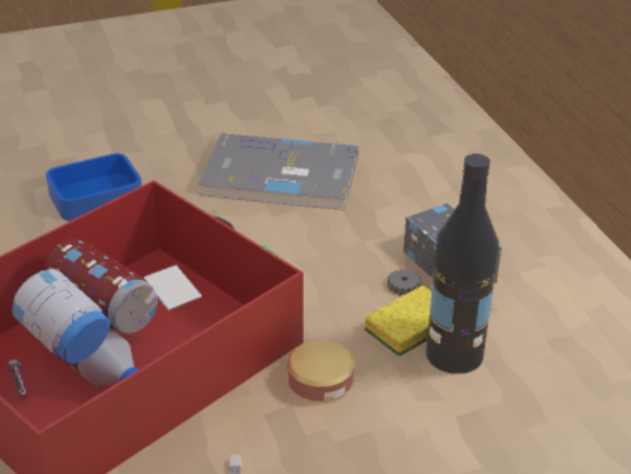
Camera-to-sponge at 401,321 range? Answer in m. Tell me briefly. -> The depth is 1.5 m.
How far off is the spot at 310,60 from whoever took this picture? Answer in m. Tell me briefly. -> Depth: 2.1 m.
How much greater is the camera distance to the spot at 63,184 than to the spot at 125,286? Answer in m. Tell me briefly. -> Roughly 0.4 m farther from the camera.
What's the depth of the jar at 105,285 in this frame? Answer in m. Tell me briefly. -> It's about 1.4 m away.
What is the depth value of the can at 320,370? Answer in m. Tell me briefly. -> It's about 1.4 m away.
From the camera's point of view, is the spot at 328,398 more than 2 m away? -> No
